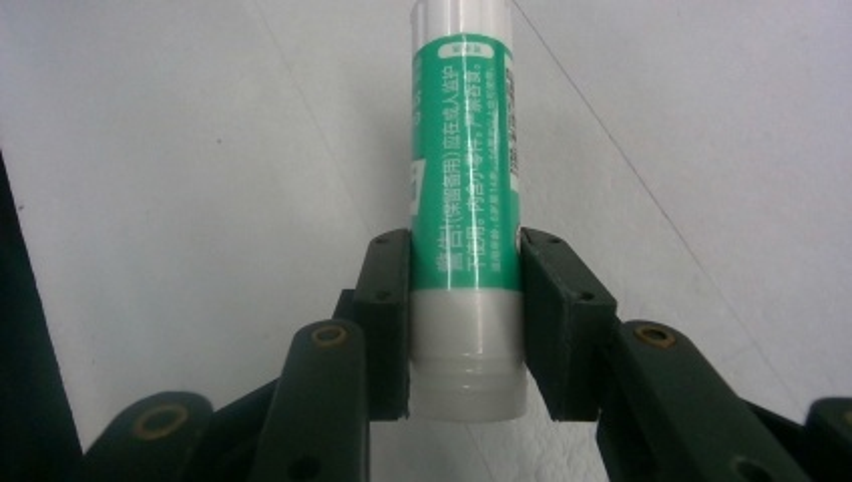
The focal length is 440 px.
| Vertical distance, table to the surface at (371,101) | 0 millimetres. |
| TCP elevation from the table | 31 millimetres. |
